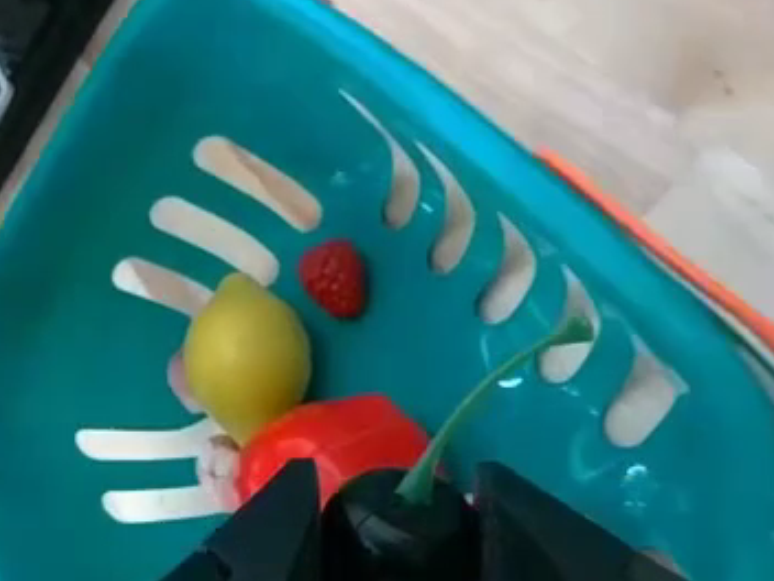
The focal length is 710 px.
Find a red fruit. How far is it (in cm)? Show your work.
Position in the image: (333, 262)
Edges: (333, 240), (333, 315)
Apparent size = 315 - 240 = 75 px
Real size ≈ 2.5 cm
Distance from the camera = focal length * real size / apparent size = 710 * 2.5 / 75 = 23.7 cm
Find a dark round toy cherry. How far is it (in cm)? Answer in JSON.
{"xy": [401, 551], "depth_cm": 9.5}
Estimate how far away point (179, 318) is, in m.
0.273
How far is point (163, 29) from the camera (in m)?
0.198
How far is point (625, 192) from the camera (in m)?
0.209
